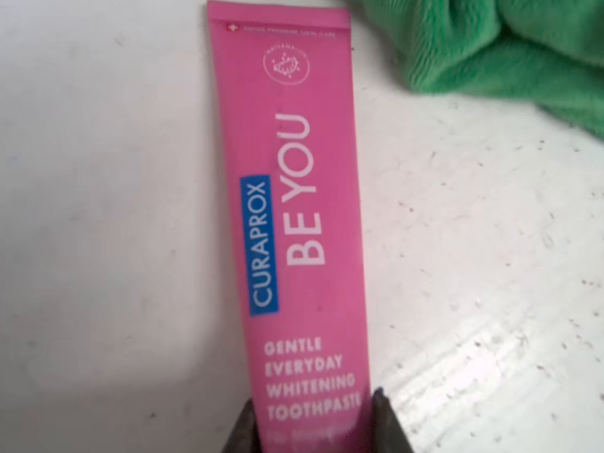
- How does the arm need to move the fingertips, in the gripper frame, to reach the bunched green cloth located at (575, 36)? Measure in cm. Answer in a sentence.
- The TCP reaches the bunched green cloth located at (575, 36) after a tool-frame translation of 6.7 centimeters to the right, 8.4 centimeters up and 3.7 centimeters forward.
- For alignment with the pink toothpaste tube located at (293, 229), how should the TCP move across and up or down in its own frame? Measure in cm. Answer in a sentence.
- In the tool frame, pointing the fingers straight at the pink toothpaste tube located at (293, 229) calls for a shift of 0.4 centimeters to the left and 4.4 centimeters up.
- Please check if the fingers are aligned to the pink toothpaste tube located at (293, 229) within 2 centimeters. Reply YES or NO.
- NO
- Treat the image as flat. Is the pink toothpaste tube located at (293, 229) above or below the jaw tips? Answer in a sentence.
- In the image, the pink toothpaste tube located at (293, 229) is above the jaw tips.
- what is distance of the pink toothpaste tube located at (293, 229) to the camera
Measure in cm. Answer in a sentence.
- From the lens, the pink toothpaste tube located at (293, 229) is about 8.9 centimeters away.
